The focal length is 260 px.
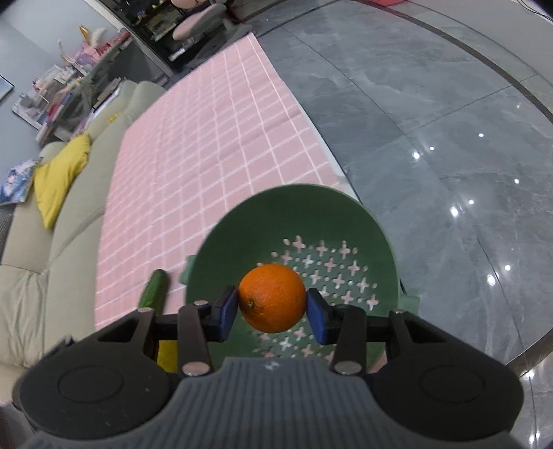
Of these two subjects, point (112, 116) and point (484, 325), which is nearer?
point (484, 325)

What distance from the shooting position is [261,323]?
13.1 centimetres

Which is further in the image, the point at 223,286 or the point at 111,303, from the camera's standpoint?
the point at 111,303

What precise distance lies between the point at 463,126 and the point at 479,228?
36.4cm

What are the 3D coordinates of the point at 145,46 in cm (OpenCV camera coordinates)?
(-125.9, -181.7, 181.4)

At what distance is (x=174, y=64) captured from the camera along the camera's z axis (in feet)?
6.746

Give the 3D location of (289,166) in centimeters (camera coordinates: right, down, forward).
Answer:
(2.2, -9.2, 35.5)

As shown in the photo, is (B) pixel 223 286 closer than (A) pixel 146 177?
Yes

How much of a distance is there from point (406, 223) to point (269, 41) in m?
1.611

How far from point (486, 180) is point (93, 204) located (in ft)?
4.103

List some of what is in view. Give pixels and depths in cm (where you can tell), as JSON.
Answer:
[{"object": "cucumber", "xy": [155, 288], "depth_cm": 35.8}, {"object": "green colander", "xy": [263, 211], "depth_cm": 25.4}, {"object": "yellow pillow", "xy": [59, 176], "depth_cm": 96.1}, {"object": "sofa", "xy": [31, 287]}, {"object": "shiny grey floor", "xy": [432, 121], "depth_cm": 70.0}, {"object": "pink checked cloth", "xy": [207, 145], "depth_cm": 48.0}]

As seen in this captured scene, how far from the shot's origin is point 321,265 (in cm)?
27.8

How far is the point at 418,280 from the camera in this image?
1.886 feet

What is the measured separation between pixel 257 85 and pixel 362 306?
478 mm

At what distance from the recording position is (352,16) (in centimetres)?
118.1

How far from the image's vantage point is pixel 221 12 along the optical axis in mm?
1445

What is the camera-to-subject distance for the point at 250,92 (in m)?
0.493

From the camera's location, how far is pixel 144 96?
1.159 metres
